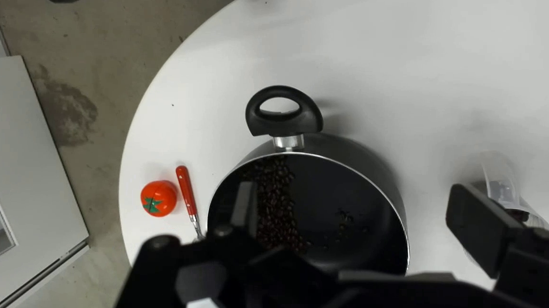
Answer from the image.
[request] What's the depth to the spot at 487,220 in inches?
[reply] Approx. 5.1 inches
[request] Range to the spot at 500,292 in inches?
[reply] Approx. 3.2 inches
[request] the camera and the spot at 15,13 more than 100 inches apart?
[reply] No
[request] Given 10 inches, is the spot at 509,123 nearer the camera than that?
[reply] No
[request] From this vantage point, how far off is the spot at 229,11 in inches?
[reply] Approx. 18.2 inches
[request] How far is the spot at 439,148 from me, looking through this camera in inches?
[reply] Approx. 17.1 inches
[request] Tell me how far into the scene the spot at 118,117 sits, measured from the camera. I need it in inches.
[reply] Approx. 62.2 inches
